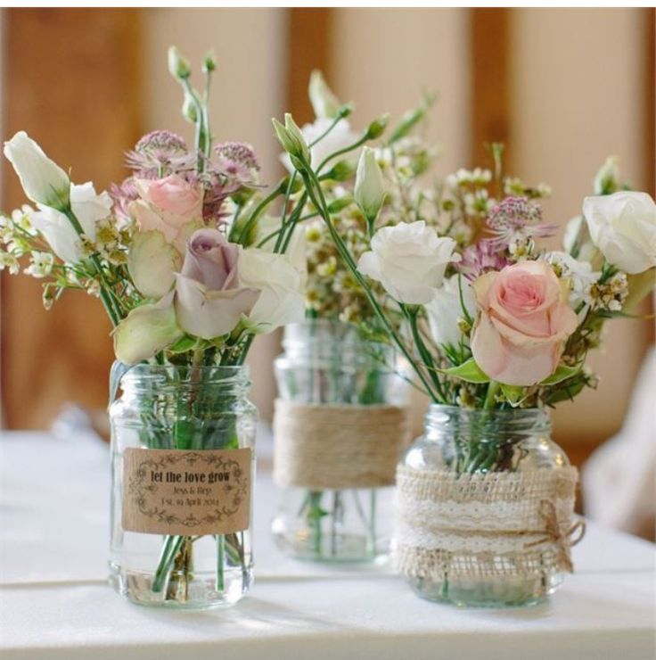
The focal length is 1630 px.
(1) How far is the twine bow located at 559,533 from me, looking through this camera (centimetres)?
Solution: roughly 85 cm
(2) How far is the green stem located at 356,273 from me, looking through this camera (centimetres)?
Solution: roughly 83 cm
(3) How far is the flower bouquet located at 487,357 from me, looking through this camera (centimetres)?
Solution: roughly 78 cm
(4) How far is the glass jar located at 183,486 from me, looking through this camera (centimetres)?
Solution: roughly 81 cm
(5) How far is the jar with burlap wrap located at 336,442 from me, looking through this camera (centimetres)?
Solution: roughly 97 cm
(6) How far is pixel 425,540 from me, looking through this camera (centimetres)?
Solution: roughly 84 cm
